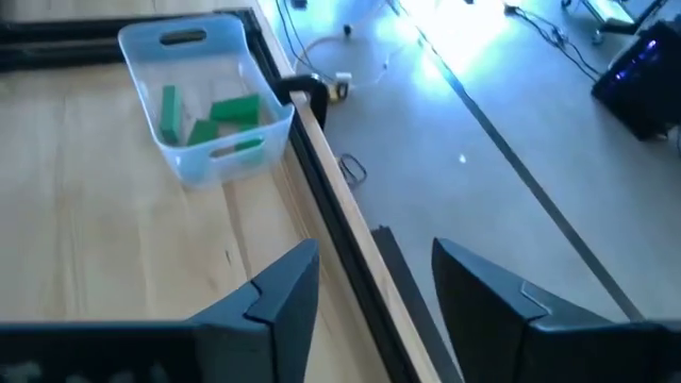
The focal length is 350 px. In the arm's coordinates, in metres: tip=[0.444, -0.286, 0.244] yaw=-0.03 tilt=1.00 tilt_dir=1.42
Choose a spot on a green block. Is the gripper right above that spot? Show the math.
Green block: at (237, 111)
Going straight down, the gripper lands at: (304, 373)
Gap right in the image ≈ -0.113 m
Gap up in the image ≈ 0.295 m
Image right, in the arm's axes = (cos(yaw), sin(yaw)) = (cos(-0.03), sin(-0.03)) = (1.000, -0.030)
Image up, in the arm's axes = (-sin(yaw), cos(yaw)) = (0.030, 1.000)
Move = gap right × image right + gap up × image up = -0.113 × (1.000, -0.030) + 0.295 × (0.030, 1.000) = (-0.104, 0.298) m
Target = tip + move = (0.444, -0.286) + (-0.104, 0.298) = (0.340, 0.012) m
Distance to move = √((-0.104)² + 0.298²) = 0.316 m
Lined up (within 0.02 m)? 0.316 ≥ 0.02, so no
